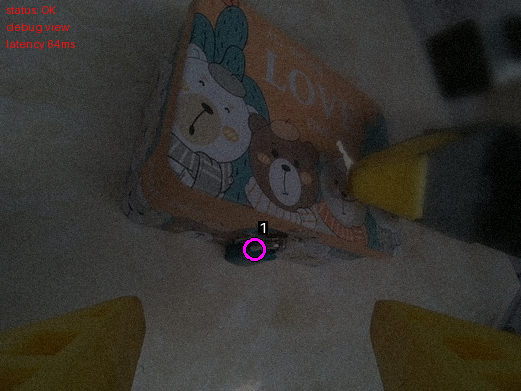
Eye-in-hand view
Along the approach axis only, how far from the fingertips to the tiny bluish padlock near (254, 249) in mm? 94 mm
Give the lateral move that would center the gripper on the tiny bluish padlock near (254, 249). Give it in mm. 2 mm to the left
